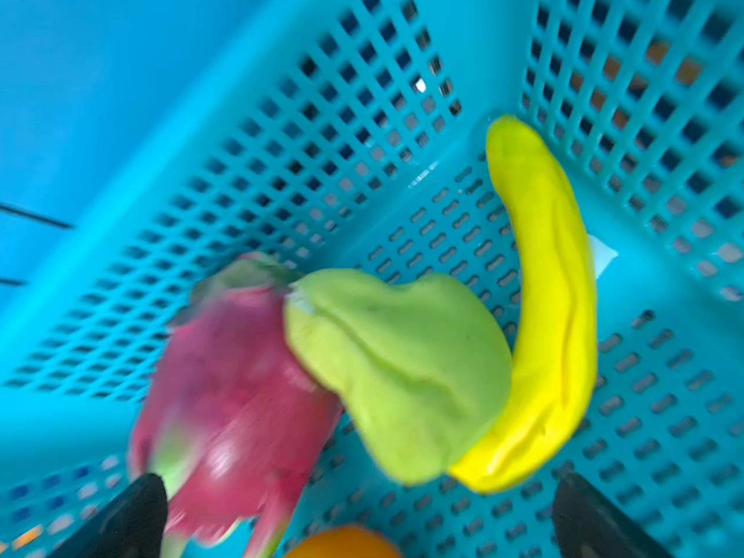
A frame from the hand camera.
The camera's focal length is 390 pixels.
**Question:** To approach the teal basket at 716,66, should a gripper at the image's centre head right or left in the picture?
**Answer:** right

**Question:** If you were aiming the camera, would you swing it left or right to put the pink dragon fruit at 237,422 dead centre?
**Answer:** left

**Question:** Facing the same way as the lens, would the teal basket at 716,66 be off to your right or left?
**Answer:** right

